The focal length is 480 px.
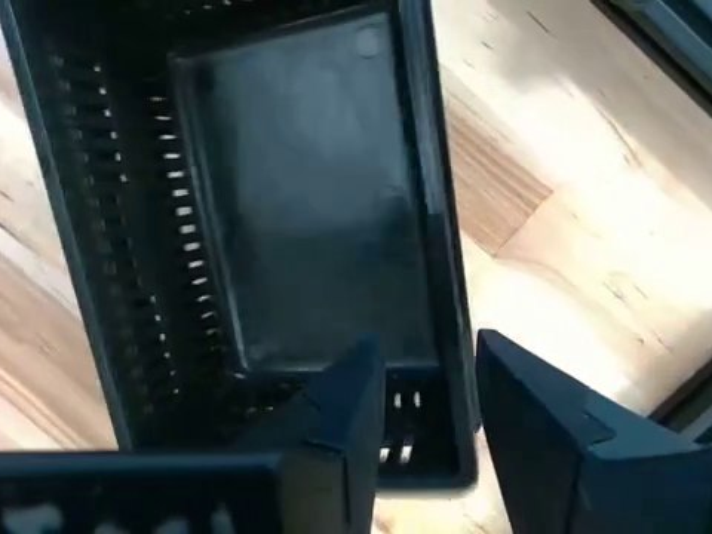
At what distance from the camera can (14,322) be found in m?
0.239

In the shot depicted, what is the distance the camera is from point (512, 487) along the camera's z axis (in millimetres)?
81

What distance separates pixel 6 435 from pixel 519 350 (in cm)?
27.1

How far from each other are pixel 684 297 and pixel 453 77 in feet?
0.444

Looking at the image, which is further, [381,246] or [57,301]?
[57,301]

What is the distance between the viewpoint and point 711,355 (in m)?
0.199

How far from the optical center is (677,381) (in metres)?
0.203

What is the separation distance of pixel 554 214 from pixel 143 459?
19.3 cm

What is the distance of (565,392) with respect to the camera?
7.3cm

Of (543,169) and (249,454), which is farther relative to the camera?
(543,169)

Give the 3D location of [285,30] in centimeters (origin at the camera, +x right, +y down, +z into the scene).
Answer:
(-2.7, -9.3, 19.2)

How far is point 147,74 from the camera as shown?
18.8 centimetres

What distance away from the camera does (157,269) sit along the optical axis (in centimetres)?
17.7

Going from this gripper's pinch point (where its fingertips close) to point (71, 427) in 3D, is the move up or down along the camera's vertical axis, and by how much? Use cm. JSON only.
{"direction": "down", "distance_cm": 6.1}

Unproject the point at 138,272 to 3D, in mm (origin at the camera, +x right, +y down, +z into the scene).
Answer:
(-73, 2, 168)

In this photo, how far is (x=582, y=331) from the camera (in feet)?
0.672

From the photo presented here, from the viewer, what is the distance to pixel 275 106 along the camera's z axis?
0.198 metres

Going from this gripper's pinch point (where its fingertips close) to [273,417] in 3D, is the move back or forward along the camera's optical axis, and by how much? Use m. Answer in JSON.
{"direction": "back", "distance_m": 0.042}

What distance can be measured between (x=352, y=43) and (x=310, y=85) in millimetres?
23

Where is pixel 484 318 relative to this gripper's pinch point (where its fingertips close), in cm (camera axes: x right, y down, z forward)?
(3.9, 0.3, 10.1)

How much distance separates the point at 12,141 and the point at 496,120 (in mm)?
211

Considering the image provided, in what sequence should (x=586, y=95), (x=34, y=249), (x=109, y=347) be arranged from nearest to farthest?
1. (x=109, y=347)
2. (x=586, y=95)
3. (x=34, y=249)

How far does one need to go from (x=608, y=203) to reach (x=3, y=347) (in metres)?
0.287

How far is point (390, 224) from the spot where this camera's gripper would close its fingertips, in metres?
0.099

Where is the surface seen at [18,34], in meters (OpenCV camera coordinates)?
(-0.091, -0.063, 0.135)

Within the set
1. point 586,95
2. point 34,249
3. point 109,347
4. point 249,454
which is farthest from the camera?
point 34,249
